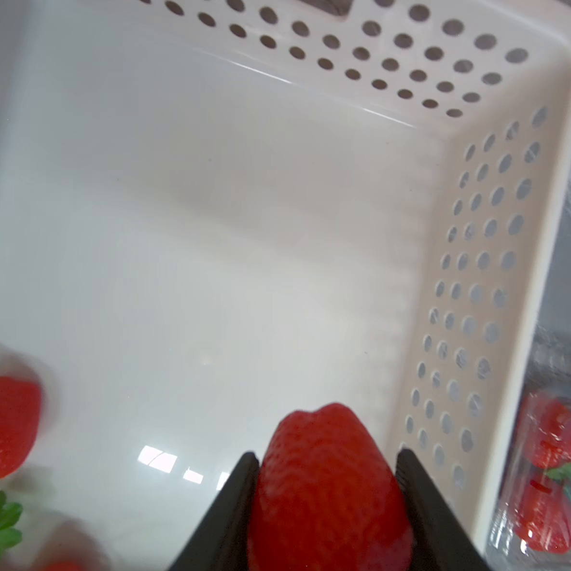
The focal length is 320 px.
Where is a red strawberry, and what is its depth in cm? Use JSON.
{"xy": [327, 502], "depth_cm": 6.4}
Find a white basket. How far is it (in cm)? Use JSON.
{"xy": [502, 201], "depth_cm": 14.2}
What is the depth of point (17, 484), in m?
0.168
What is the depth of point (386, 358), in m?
0.198
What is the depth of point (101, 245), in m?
0.169
